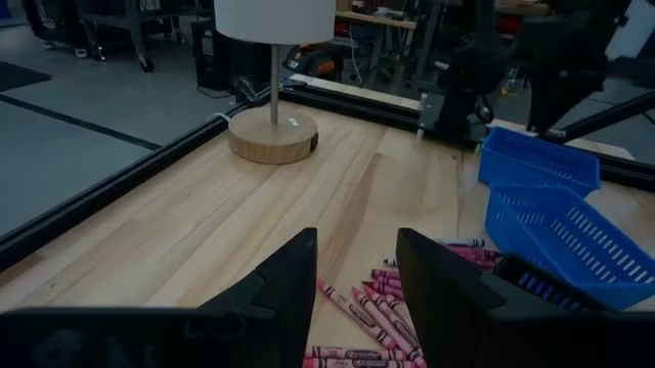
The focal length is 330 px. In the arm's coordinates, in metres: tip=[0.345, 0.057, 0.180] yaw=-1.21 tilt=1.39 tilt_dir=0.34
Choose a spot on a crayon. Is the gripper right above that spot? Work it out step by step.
Crayon: pixel (360, 317)
Where the gripper would land: below the image
Error right in the image ≈ 0.039 m
Error up in the image ≈ 0.108 m
Image right, in the arm's axes = (cos(yaw), sin(yaw)) = (cos(-1.21), sin(-1.21)) = (0.353, -0.936)
Image up, in the arm's axes = (-sin(yaw), cos(yaw)) = (0.936, 0.353)
Move = error right * image right + error up * image up = 0.039 * (0.353, -0.936) + 0.108 * (0.936, 0.353) = (0.115, 0.002) m
Target = tip + move = (0.345, 0.057) + (0.115, 0.002) = (0.460, 0.059) m
Distance to move = sqrt(0.115^2 + 0.002^2) = 0.115 m
Lined up (within 0.02 m)? 0.115 >= 0.02, so no
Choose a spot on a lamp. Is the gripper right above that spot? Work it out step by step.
Lamp: pixel (273, 137)
Where the gripper would land: below the image
Error right in the image ≈ -0.079 m
Error up in the image ≈ 0.378 m
Image right, in the arm's axes = (cos(yaw), sin(yaw)) = (cos(-1.21), sin(-1.21)) = (0.353, -0.936)
Image up, in the arm's axes = (-sin(yaw), cos(yaw)) = (0.936, 0.353)
Move = error right * image right + error up * image up = -0.079 * (0.353, -0.936) + 0.378 * (0.936, 0.353) = (0.326, 0.207) m
Target = tip + move = (0.345, 0.057) + (0.326, 0.207) = (0.671, 0.264) m
Distance to move = sqrt(0.326^2 + 0.207^2) = 0.386 m
Lined up (within 0.02 m)? 0.386 >= 0.02, so no
